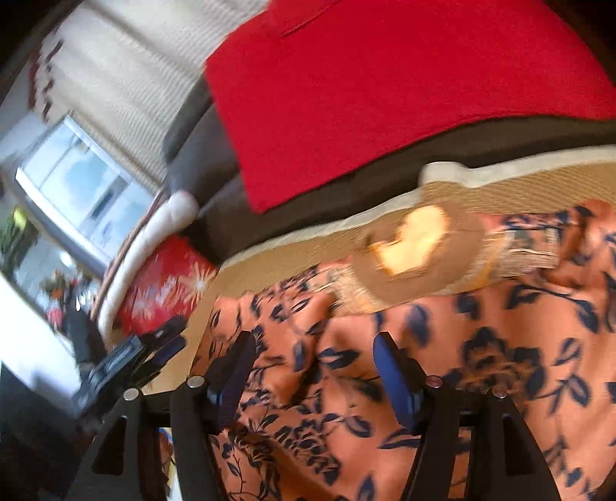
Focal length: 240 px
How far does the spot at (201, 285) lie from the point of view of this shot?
It's about 68 centimeters away.
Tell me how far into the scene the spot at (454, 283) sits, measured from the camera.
It's 18 centimeters away.
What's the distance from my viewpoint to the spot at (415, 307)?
It's 18 centimeters away.
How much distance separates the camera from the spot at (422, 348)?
Estimated at 16 centimeters.
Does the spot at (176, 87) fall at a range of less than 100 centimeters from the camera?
Yes.
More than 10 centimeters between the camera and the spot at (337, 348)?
Yes.
